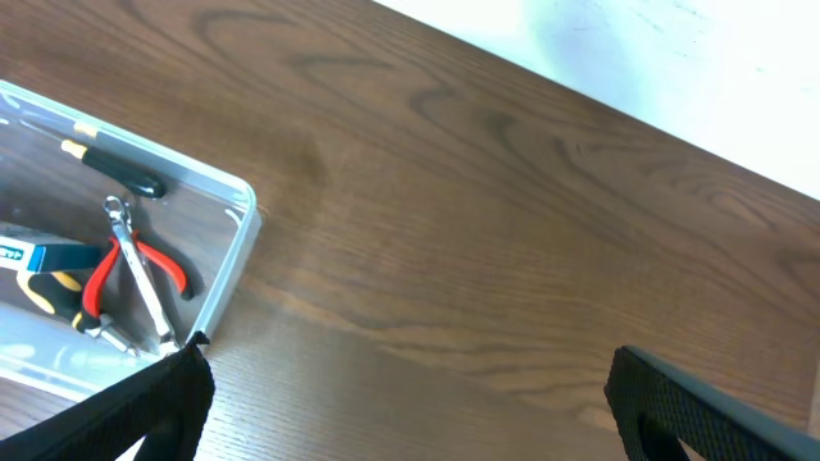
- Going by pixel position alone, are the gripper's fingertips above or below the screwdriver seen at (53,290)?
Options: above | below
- below
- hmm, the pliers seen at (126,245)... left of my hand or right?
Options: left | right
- left
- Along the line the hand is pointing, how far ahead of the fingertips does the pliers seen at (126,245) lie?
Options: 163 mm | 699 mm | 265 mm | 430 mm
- 265 mm
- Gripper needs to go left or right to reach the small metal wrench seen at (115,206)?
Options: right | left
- left
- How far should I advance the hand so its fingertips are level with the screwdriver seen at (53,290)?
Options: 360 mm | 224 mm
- 224 mm
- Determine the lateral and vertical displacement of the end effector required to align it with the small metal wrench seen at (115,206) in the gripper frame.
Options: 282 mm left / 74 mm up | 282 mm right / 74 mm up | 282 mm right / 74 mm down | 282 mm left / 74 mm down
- 282 mm left / 74 mm down
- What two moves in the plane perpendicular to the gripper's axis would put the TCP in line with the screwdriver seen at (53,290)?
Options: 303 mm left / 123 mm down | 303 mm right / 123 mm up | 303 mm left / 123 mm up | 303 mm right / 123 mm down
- 303 mm left / 123 mm down
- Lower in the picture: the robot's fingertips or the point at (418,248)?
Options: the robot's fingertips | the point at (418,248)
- the robot's fingertips
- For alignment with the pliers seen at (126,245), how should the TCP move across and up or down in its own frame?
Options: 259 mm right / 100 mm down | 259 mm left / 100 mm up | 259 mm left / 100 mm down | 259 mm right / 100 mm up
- 259 mm left / 100 mm down
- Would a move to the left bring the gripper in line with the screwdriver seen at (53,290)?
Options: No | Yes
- Yes
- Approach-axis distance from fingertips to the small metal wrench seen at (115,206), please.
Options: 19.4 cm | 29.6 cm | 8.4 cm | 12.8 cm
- 29.6 cm
